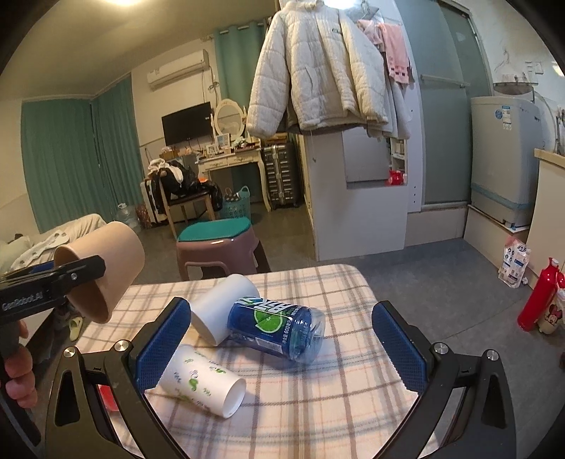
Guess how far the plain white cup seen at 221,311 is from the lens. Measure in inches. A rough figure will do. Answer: That's 11 inches.
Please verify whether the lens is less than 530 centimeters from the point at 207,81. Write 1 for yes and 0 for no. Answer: 1
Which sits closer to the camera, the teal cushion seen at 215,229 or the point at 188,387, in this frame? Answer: The point at 188,387.
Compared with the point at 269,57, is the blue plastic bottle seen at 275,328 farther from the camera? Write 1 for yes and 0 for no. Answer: 0
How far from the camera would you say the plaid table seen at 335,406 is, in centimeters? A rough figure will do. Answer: The plaid table seen at 335,406 sits about 18 centimeters away.
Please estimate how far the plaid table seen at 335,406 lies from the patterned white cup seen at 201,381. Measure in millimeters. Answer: Estimated: 145 millimeters.
